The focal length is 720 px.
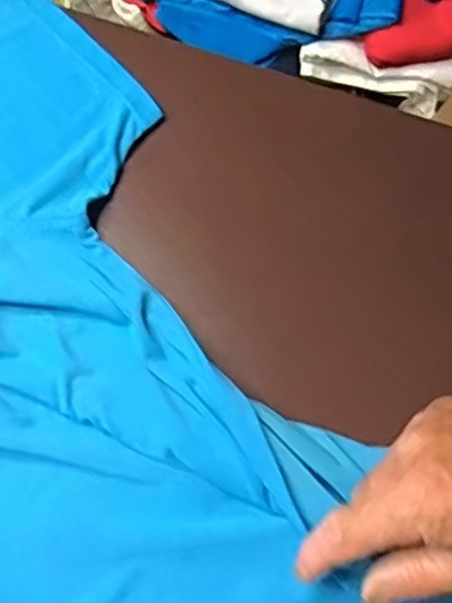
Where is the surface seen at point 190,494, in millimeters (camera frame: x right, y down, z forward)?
(-20, 111, 419)

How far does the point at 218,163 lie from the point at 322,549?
0.32 m

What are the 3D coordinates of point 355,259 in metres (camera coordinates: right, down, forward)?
(0.102, -0.033, 0.564)

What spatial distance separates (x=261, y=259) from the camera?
59.6 centimetres

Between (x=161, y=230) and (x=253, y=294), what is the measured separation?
0.10m

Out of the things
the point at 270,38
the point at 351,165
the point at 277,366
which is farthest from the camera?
the point at 270,38

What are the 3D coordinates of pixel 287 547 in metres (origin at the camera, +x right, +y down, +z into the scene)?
(0.035, 0.139, 0.412)

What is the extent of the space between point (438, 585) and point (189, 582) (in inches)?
5.36

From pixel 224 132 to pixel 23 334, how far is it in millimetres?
232

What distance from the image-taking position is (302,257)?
1.909 feet

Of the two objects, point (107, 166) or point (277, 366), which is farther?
point (277, 366)

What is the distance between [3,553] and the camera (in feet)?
1.32

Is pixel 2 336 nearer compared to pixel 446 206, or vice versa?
pixel 2 336

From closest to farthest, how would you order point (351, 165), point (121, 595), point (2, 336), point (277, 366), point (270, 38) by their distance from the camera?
1. point (121, 595)
2. point (2, 336)
3. point (351, 165)
4. point (277, 366)
5. point (270, 38)

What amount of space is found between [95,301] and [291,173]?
0.20 m

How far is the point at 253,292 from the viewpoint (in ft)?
1.99

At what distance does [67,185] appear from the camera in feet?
1.58

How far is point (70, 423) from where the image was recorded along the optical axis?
16.79 inches

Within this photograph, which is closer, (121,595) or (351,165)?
(121,595)

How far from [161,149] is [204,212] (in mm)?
63

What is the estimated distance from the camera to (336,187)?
551mm

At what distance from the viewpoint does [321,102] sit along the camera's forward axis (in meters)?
0.53

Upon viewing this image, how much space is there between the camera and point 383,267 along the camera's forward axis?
557 millimetres
